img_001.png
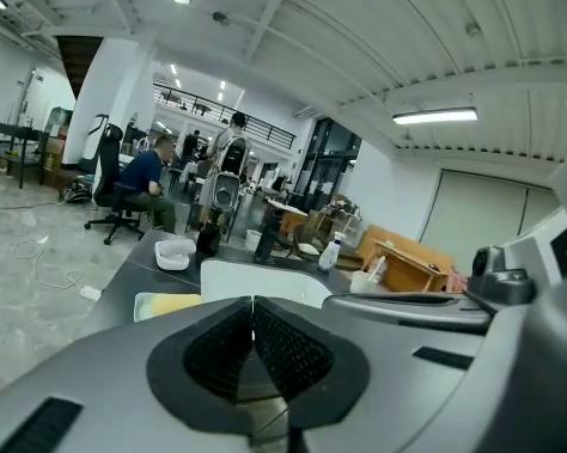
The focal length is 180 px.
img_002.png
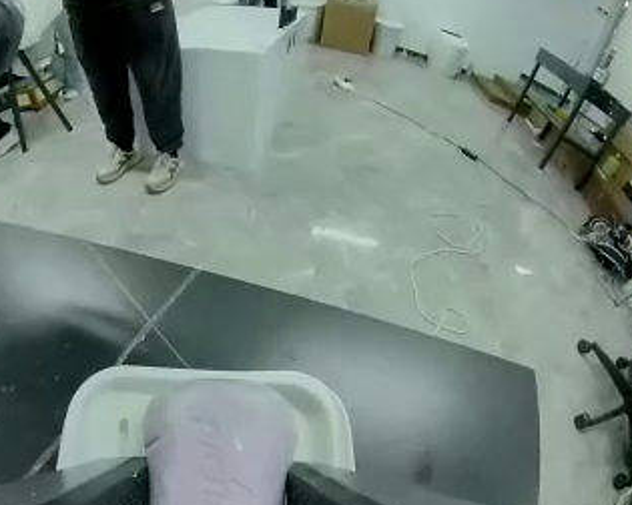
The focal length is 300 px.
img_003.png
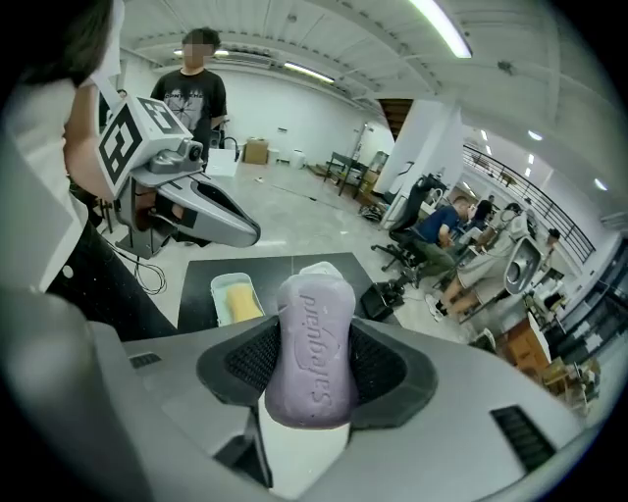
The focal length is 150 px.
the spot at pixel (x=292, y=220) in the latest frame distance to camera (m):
2.0
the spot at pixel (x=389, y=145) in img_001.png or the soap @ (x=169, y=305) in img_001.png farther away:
spot at pixel (x=389, y=145) in img_001.png
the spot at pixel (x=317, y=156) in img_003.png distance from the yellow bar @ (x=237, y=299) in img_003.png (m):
5.7
